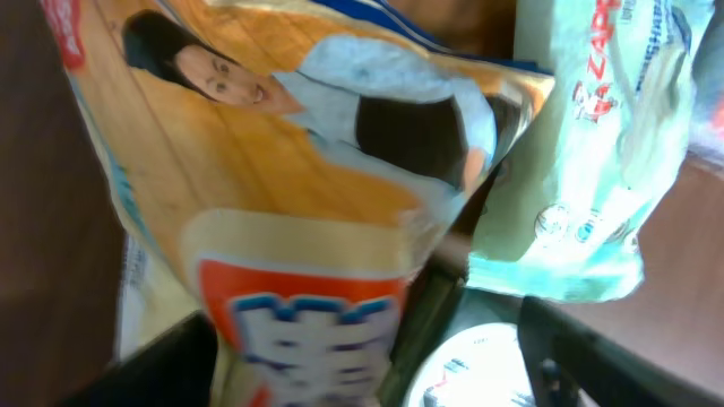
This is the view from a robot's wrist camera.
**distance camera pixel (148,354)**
Depth: 0.068 meters.

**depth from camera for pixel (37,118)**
That's 0.111 meters.

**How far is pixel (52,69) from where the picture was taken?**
Around 0.112 meters.

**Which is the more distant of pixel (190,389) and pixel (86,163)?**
The farther one is pixel (86,163).

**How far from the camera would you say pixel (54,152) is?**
Looks like 0.112 meters.

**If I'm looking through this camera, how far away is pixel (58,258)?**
I'd estimate 0.115 meters.

